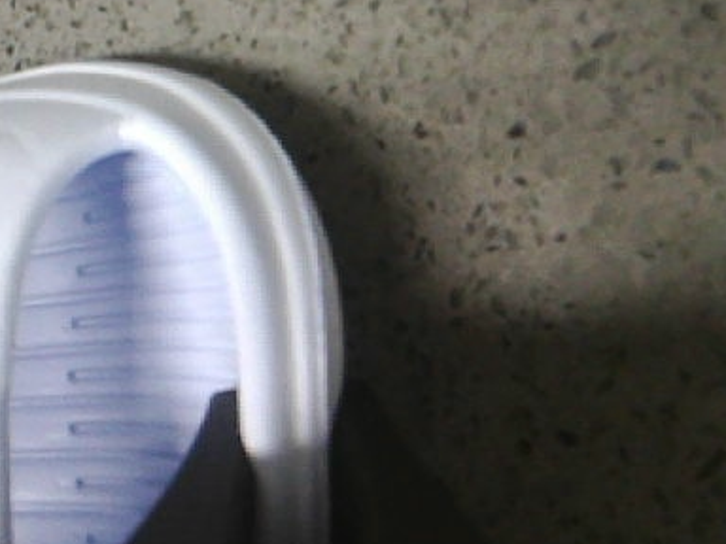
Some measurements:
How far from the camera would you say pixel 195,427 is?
About 140 mm.

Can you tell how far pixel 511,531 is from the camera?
It's roughly 130 mm from the lens.

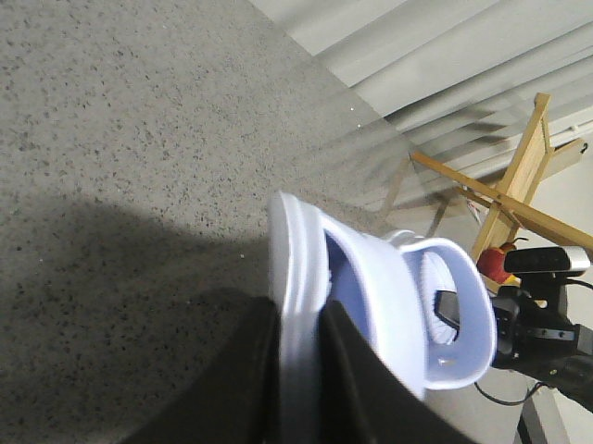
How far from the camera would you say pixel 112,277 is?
About 223 mm.

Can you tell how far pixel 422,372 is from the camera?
It's roughly 140 mm from the lens.

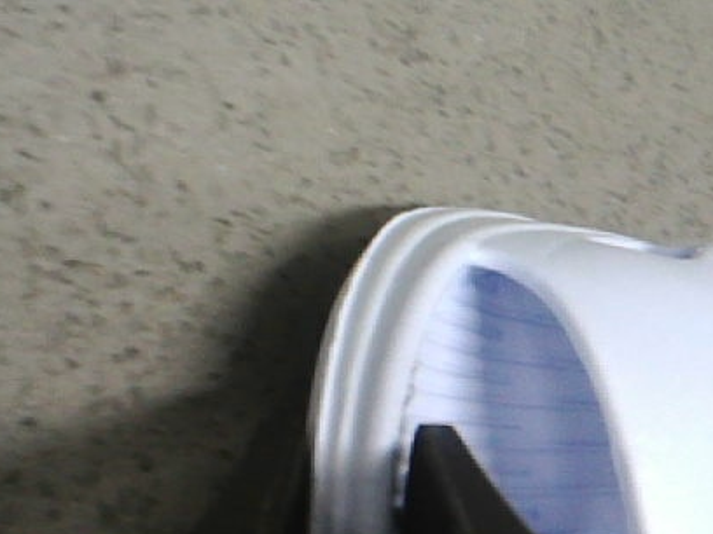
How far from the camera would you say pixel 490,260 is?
About 134 mm.

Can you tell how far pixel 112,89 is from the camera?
It's roughly 140 mm from the lens.

